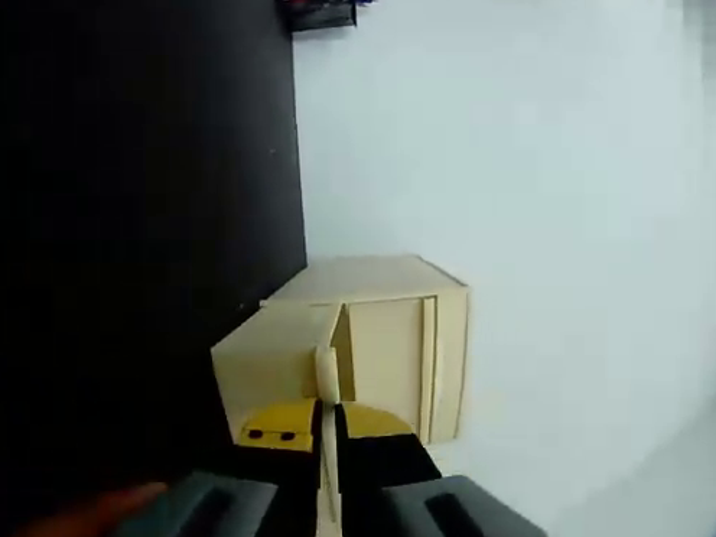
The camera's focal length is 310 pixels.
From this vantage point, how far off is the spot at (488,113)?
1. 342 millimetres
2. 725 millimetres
1
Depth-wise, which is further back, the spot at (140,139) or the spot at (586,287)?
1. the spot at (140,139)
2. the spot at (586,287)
2
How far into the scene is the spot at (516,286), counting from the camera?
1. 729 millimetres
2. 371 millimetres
2
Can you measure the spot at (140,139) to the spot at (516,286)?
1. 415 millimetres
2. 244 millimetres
1
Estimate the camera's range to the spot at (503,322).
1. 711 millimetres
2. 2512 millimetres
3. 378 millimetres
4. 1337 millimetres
3
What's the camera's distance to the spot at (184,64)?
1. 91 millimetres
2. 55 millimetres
1
